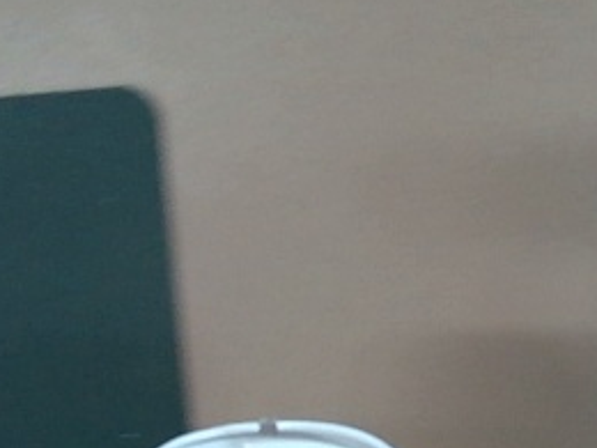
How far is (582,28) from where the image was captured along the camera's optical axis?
250mm

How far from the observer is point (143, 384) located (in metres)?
0.272

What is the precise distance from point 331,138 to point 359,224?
0.026m

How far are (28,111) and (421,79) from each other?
115 mm

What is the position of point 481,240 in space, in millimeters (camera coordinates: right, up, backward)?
(53, -5, -258)

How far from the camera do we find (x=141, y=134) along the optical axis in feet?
0.874

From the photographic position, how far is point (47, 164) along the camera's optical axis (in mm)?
270

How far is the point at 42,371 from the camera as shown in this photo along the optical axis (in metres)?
0.275

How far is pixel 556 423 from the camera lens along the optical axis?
25.9 cm

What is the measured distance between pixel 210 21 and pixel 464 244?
3.81 inches

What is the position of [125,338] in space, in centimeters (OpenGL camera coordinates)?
(-5.3, -3.5, -27.2)

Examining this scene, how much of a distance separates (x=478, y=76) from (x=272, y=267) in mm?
80

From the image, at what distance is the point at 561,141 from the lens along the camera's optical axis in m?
0.253

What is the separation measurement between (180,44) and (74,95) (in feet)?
0.114

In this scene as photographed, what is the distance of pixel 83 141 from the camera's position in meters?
0.268

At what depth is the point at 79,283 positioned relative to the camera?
27.2 cm

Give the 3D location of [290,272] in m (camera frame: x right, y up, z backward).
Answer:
(-0.002, -0.015, -0.265)

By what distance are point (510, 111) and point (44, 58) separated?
0.444 ft
